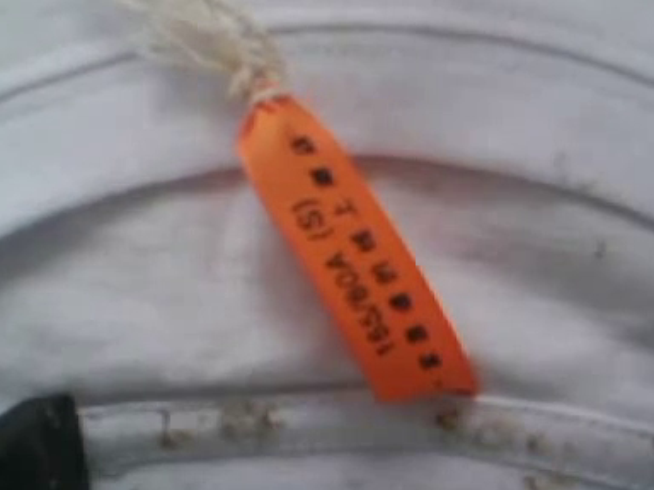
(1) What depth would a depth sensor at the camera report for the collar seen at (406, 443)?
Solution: around 117 mm
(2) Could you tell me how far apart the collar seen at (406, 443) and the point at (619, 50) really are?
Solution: around 61 mm
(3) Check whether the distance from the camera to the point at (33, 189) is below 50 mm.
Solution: no
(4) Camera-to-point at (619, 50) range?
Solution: around 108 mm
